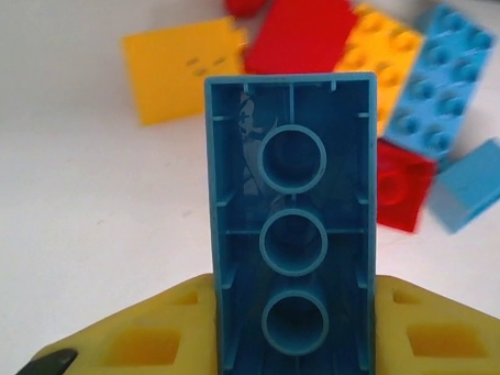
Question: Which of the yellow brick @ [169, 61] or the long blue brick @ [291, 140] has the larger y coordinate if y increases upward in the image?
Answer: the yellow brick

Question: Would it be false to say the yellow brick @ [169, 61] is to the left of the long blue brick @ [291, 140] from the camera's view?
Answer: no

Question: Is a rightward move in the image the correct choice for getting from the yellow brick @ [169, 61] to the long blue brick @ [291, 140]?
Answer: yes

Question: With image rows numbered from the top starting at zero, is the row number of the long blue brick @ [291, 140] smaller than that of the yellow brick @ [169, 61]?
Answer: no

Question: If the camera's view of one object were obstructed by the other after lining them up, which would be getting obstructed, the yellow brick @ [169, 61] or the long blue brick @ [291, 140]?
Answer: the yellow brick

